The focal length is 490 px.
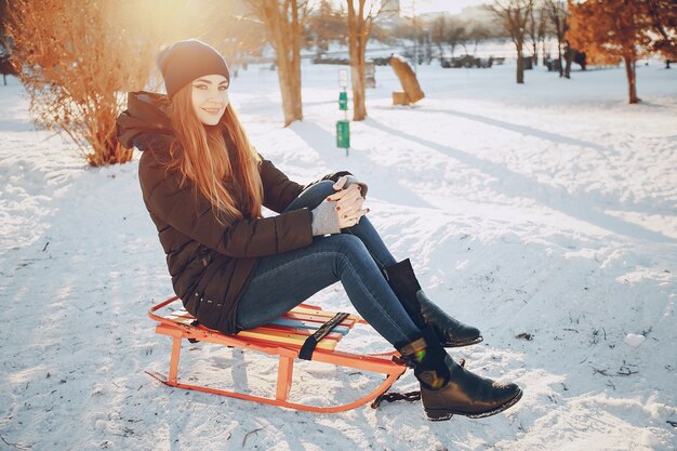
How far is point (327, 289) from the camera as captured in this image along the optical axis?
4195mm

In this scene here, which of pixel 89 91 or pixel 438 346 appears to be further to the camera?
pixel 89 91

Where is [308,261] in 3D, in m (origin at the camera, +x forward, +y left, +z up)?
(2.38, 0.15, -0.17)

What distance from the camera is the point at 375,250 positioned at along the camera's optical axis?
265 centimetres

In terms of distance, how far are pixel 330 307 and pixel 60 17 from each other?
6688mm

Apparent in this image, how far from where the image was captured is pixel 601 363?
2941 mm

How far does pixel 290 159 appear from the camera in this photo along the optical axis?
961 centimetres

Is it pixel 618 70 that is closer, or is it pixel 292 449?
pixel 292 449

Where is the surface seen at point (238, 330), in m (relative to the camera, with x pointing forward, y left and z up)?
(2.56, 0.53, -0.55)

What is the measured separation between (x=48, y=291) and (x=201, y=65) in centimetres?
287

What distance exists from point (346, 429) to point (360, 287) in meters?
0.75

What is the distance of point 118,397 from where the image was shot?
2723mm

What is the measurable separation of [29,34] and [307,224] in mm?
7685

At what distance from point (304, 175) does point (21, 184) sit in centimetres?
430

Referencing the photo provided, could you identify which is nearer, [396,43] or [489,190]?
[489,190]

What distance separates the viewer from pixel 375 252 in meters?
2.64

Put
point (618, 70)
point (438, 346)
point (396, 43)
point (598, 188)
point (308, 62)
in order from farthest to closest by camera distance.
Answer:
point (396, 43), point (308, 62), point (618, 70), point (598, 188), point (438, 346)

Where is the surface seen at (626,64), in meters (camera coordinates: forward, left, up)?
(15.98, -9.45, 5.29)

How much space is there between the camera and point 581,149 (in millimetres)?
8477

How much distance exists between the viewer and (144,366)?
3.04m

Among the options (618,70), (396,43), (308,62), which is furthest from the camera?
(396,43)

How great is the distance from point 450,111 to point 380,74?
77.0ft

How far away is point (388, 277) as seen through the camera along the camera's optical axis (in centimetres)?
252
